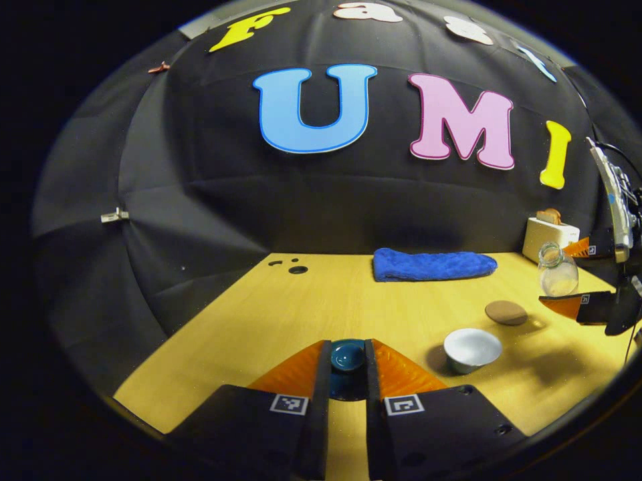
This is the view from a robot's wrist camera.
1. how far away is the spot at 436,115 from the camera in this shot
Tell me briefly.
The z-distance from the camera to the spot at 436,115 is 41.5 centimetres.
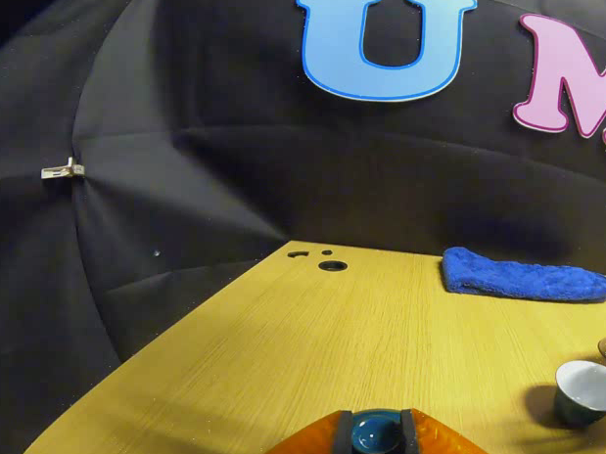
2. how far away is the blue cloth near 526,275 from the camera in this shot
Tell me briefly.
The z-distance from the camera to the blue cloth near 526,275 is 48.7 centimetres.
